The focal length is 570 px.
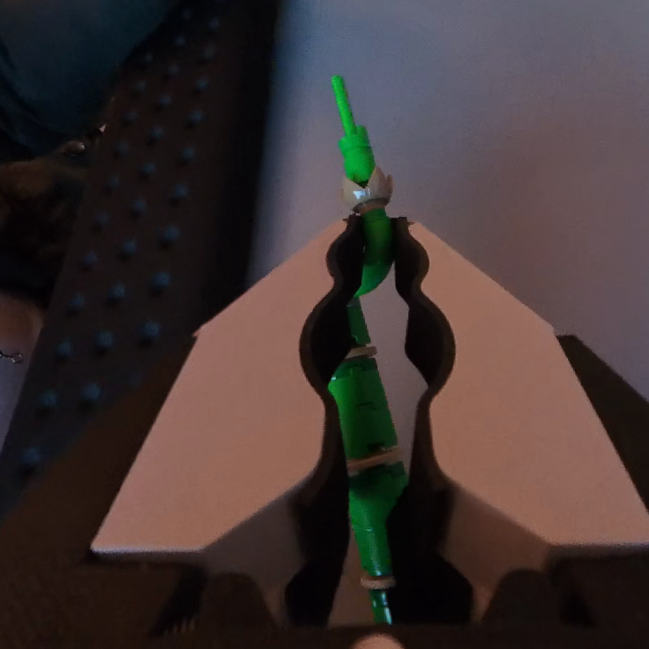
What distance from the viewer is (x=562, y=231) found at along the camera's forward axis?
7.13 inches

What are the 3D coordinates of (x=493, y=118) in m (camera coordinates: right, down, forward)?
(0.068, -0.082, 0.212)

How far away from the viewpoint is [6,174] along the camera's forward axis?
516mm

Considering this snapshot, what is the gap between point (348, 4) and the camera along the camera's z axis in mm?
284

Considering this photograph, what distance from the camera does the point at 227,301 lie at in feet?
0.75

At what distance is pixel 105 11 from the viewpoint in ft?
1.01

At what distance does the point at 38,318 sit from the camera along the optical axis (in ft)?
1.37

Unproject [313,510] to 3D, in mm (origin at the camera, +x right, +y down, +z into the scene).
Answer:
(-1, 23, 74)

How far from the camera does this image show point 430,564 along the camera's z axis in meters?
0.14

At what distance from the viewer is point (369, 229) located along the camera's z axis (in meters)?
0.14

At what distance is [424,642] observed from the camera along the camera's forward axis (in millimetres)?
54
